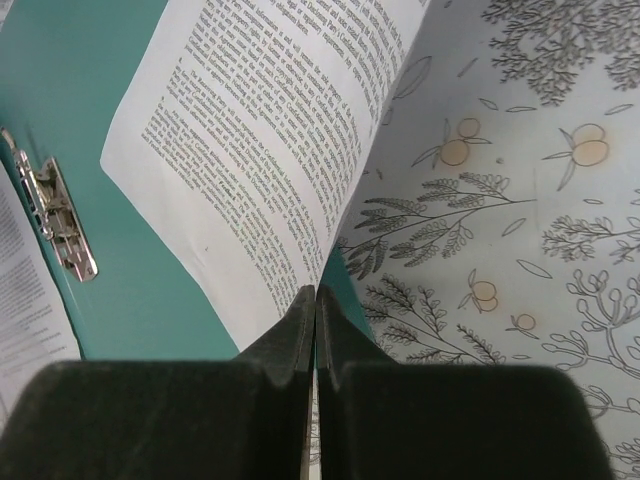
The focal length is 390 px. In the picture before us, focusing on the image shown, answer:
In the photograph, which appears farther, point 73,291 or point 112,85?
point 73,291

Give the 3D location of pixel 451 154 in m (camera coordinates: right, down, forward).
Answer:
(0.055, -0.037, 0.163)

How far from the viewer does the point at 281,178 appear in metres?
0.187

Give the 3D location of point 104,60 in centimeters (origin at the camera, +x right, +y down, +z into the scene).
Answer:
(-14.3, -12.2, 25.7)

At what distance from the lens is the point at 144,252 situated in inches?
10.75

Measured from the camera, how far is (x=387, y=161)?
17.7 cm

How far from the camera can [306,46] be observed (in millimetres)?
167

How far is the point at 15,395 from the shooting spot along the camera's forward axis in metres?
0.428

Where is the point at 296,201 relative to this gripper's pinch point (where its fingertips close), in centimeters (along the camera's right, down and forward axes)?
(-1.0, -3.9, 3.4)

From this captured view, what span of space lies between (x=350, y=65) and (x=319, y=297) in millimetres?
96

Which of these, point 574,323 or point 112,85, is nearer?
point 574,323

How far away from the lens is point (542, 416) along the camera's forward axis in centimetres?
3.1

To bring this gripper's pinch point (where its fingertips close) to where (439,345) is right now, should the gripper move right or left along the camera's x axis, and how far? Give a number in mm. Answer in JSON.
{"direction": "right", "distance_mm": 56}

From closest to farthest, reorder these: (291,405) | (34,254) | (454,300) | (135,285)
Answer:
1. (291,405)
2. (454,300)
3. (135,285)
4. (34,254)

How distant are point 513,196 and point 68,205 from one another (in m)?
0.314

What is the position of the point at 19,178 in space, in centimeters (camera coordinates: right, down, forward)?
(-26.0, -5.7, 33.5)

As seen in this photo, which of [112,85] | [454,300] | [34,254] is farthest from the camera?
[34,254]

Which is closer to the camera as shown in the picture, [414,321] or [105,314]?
[414,321]

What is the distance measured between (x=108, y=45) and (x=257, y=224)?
16.8cm

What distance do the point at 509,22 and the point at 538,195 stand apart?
0.214 feet

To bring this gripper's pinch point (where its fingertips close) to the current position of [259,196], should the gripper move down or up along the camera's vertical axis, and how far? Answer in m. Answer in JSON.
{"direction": "up", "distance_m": 0.043}

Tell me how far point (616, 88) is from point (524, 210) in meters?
0.050

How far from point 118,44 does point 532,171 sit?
252mm

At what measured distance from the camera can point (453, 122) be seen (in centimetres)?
16.1

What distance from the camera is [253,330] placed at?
224 mm

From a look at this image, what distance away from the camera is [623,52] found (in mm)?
130

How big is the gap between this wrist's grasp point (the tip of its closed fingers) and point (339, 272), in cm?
5.2
